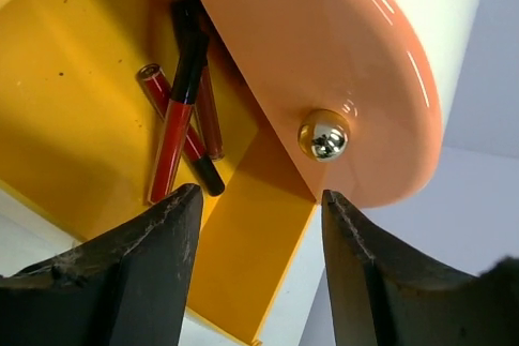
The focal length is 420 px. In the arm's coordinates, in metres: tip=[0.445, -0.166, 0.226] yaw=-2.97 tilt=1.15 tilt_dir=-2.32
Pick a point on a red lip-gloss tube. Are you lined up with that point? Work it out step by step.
Red lip-gloss tube: at (184, 11)
Spot straight below the gripper: (69, 152)
Gap right in the picture ≈ 0.075 m
Gap up in the picture ≈ 0.066 m
Picture right, in the arm's axes = (cos(yaw), sin(yaw)) = (cos(-2.97), sin(-2.97)) = (-0.985, -0.171)
Picture up, in the arm's axes = (-sin(yaw), cos(yaw)) = (0.171, -0.985)
Move = gap right · picture right + gap up · picture up = 0.075 · (-0.985, -0.171) + 0.066 · (0.171, -0.985) = (-0.063, -0.078) m
Target = tip + move = (0.445, -0.166) + (-0.063, -0.078) = (0.382, -0.244) m
Length of the move = √((-0.063)² + (-0.078)²) = 0.100 m
Lined up (within 0.02 m)? 0.100 ≥ 0.02, so no
